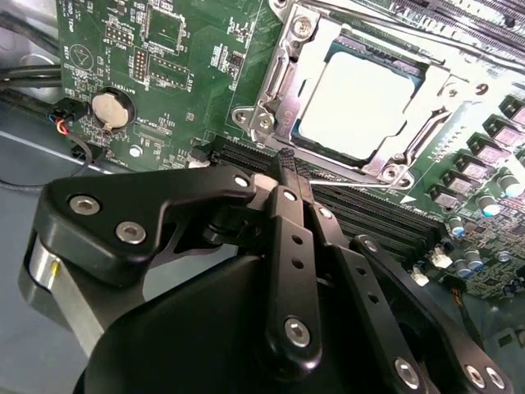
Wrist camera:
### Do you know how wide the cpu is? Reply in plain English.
Roughly 4.3 centimeters.

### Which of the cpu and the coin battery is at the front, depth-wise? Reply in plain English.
The cpu.

